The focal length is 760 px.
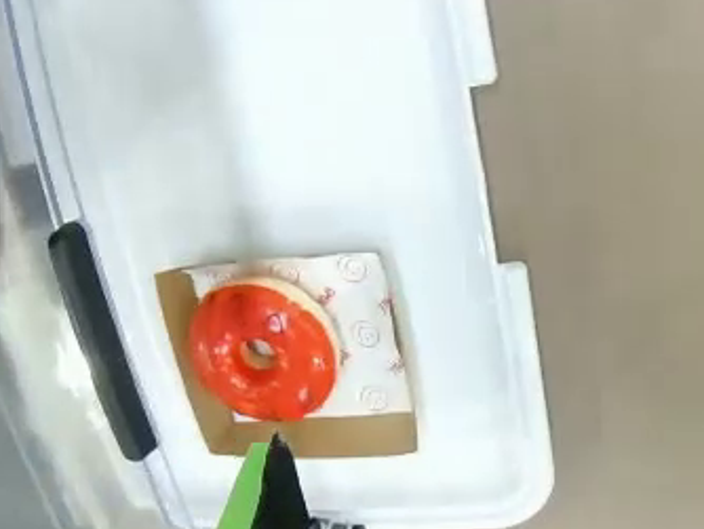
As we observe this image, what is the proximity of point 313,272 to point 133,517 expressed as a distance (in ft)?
0.740

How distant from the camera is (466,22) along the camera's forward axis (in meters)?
0.372

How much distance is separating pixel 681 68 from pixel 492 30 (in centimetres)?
10.6

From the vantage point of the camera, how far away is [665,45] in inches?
14.65

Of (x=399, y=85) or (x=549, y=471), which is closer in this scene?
(x=399, y=85)

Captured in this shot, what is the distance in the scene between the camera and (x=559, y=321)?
1.411 feet

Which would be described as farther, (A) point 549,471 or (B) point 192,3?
(A) point 549,471

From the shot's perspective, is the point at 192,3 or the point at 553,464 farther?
the point at 553,464

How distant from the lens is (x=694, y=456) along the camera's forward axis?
454 millimetres

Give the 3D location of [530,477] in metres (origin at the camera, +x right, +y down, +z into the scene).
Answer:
(0.109, 0.134, 0.455)

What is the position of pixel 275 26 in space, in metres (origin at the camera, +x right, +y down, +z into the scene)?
(-0.041, -0.123, 0.382)

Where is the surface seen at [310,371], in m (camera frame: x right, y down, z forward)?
(-0.023, 0.060, 0.424)

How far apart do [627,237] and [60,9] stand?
0.343 metres

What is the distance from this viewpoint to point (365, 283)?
0.418m

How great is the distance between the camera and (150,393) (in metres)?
0.460

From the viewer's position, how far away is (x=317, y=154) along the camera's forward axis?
0.403 metres

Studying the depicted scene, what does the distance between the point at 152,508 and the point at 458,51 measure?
1.152 ft

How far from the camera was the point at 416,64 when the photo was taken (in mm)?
382

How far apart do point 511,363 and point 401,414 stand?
70 millimetres

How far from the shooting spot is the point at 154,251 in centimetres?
43.2

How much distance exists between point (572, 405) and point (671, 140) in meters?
0.171
